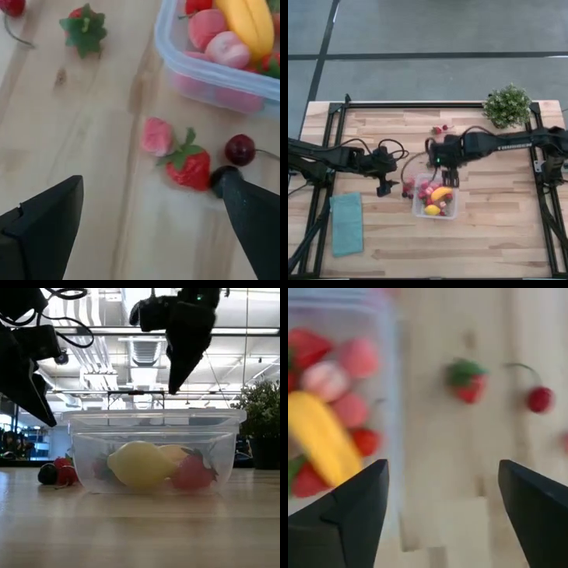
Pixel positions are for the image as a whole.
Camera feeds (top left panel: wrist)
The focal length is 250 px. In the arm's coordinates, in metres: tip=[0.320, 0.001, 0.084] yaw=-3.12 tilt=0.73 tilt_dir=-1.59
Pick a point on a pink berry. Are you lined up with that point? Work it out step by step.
Pink berry: at (156, 135)
Spot straight below the gripper: (141, 209)
Error right in the picture ≈ 0.010 m
Error up in the picture ≈ 0.051 m
Picture right, in the arm's axes = (cos(yaw), sin(yaw)) = (cos(-3.12), sin(-3.12)) = (-1.000, -0.022)
Picture up, in the arm's axes = (-sin(yaw), cos(yaw)) = (0.022, -1.000)
Move = error right × picture right + error up × picture up = 0.010 × (-1.000, -0.022) + 0.051 × (0.022, -1.000) = (-0.009, -0.051) m
Goal = tip + move = (0.320, 0.001) + (-0.009, -0.051) = (0.311, -0.050) m
Distance to move = √((-0.009)² + (-0.051)²) = 0.052 m
Lined up (within 0.02 m)? 0.052 ≥ 0.02, so no
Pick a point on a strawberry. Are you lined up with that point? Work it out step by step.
Strawberry: at (189, 168)
Spot straight below the gripper: (141, 209)
Error right in the picture ≈ 0.033 m
Error up in the picture ≈ 0.024 m
Picture right, in the arm's axes = (cos(yaw), sin(yaw)) = (cos(-3.12), sin(-3.12)) = (-1.000, -0.022)
Picture up, in the arm's axes = (-sin(yaw), cos(yaw)) = (0.022, -1.000)
Move = error right × picture right + error up × picture up = 0.033 × (-1.000, -0.022) + 0.024 × (0.022, -1.000) = (-0.032, -0.025) m
Goal = tip + move = (0.320, 0.001) + (-0.032, -0.025) = (0.288, -0.024) m
Distance to move = √((-0.032)² + (-0.025)²) = 0.041 m
Lined up (within 0.02 m)? 0.041 ≥ 0.02, so no
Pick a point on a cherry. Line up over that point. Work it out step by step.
Cherry: at (240, 149)
Spot straight below the gripper: (141, 209)
Error right in the picture ≈ 0.072 m
Error up in the picture ≈ 0.040 m
Picture right, in the arm's axes = (cos(yaw), sin(yaw)) = (cos(-3.12), sin(-3.12)) = (-1.000, -0.022)
Picture up, in the arm's axes = (-sin(yaw), cos(yaw)) = (0.022, -1.000)
Move = error right × picture right + error up × picture up = 0.072 × (-1.000, -0.022) + 0.040 × (0.022, -1.000) = (-0.071, -0.042) m
Goal = tip + move = (0.320, 0.001) + (-0.071, -0.042) = (0.249, -0.041) m
Distance to move = √((-0.071)² + (-0.042)²) = 0.082 m
Lined up already (within 0.02 m)? 0.082 ≥ 0.02, so no
